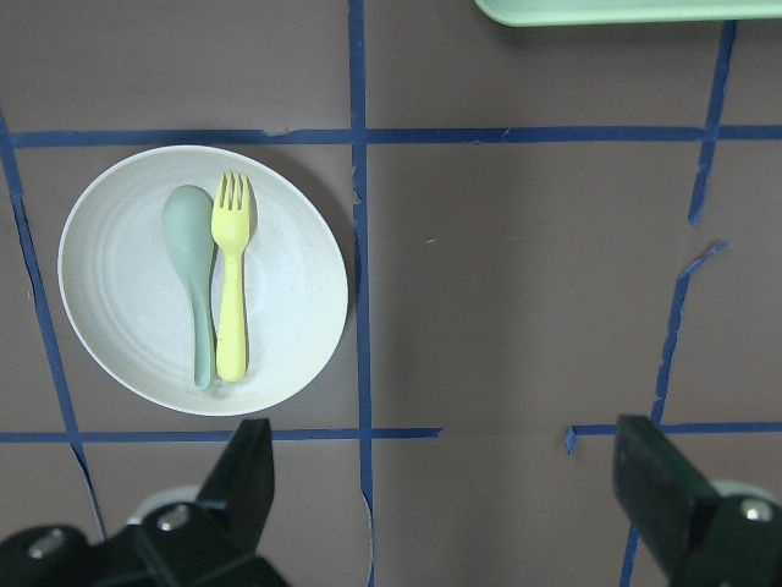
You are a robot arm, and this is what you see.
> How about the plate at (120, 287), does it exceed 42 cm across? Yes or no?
no
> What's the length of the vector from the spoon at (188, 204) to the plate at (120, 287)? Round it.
9 cm
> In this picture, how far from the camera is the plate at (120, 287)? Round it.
42 cm
